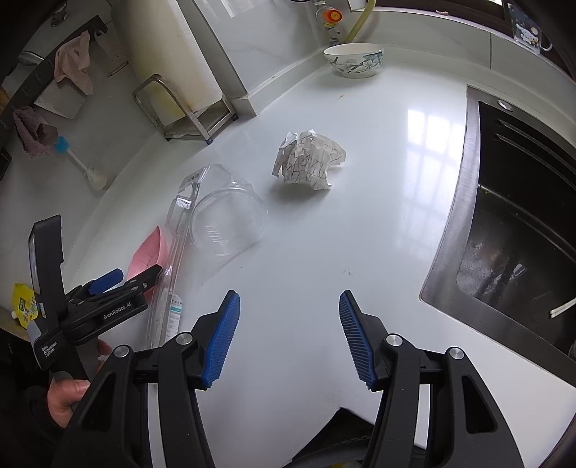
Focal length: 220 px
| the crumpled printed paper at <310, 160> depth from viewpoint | 187 millimeters |
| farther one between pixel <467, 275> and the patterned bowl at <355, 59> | the patterned bowl at <355, 59> |
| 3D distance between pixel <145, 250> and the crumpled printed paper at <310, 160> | 225 millimeters |
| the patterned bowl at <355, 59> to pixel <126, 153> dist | 526 millimeters |
